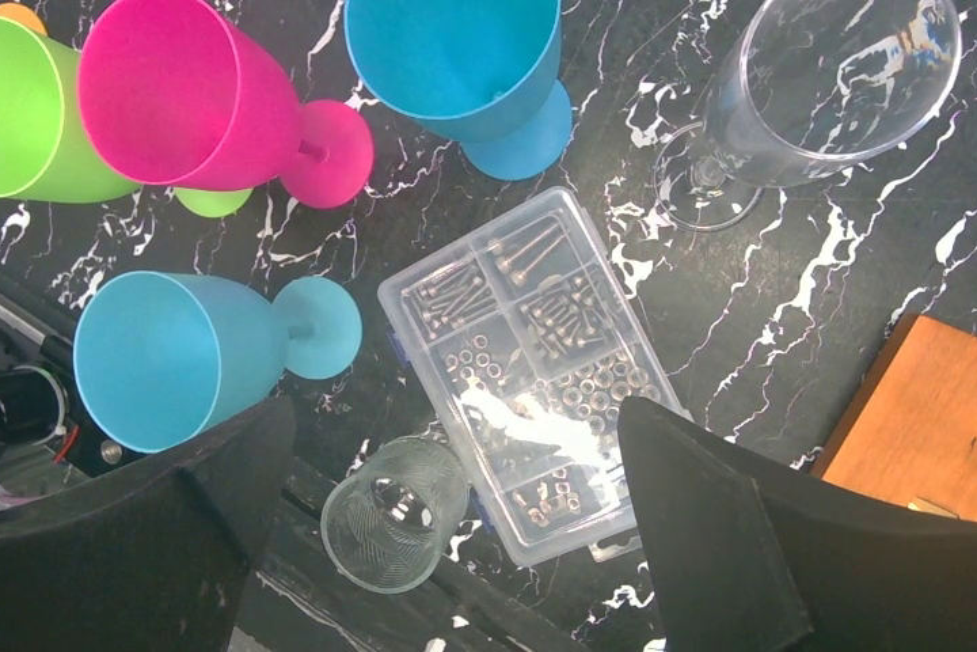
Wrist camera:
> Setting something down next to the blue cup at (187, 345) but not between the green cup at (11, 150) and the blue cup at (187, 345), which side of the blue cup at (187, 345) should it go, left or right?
right
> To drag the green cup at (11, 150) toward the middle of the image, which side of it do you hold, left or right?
right
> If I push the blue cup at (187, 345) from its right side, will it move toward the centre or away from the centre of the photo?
away from the centre
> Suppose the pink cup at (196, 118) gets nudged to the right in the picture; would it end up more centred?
yes
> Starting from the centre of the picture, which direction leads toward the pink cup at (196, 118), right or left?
left
